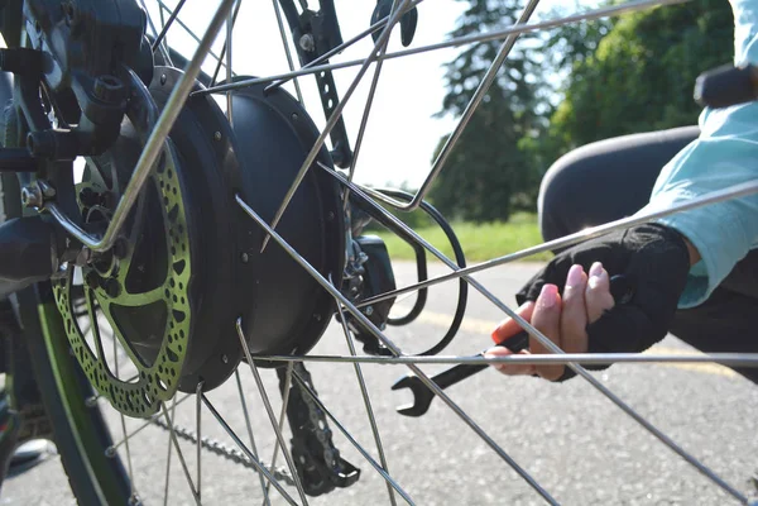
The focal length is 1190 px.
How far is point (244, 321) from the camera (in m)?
0.64
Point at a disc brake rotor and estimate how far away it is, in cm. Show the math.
Location: (134, 273)
Endpoints: (132, 415), (137, 79)
Apparent size = √((137 - 132)² + (415 - 79)²) = 336 px
Real size ≈ 19.0 cm
Distance from the camera = focal length · real size / apparent size = 1190 · 19.0 / 336 = 67.3 cm
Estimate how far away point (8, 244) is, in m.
0.66
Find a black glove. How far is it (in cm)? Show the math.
Location: (643, 277)
Endpoints: (519, 304), (689, 268)
Apparent size = √((689 - 519)² + (304 - 268)²) = 174 px
Real size ≈ 9.5 cm
Distance from the camera = focal length · real size / apparent size = 1190 · 9.5 / 174 = 65.0 cm
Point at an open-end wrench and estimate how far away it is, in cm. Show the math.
Location: (470, 370)
Endpoints: (397, 410), (629, 283)
Apparent size = √((629 - 397)² + (410 - 283)²) = 264 px
Real size ≈ 16.5 cm
Distance from the camera = focal length · real size / apparent size = 1190 · 16.5 / 264 = 74.4 cm
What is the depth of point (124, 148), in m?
0.68
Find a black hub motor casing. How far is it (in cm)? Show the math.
Location: (239, 237)
Endpoints: (244, 90), (264, 363)
Apparent size = √((264 - 244)² + (363 - 90)²) = 274 px
Real size ≈ 15.2 cm
Distance from the camera = focal length · real size / apparent size = 1190 · 15.2 / 274 = 66.0 cm
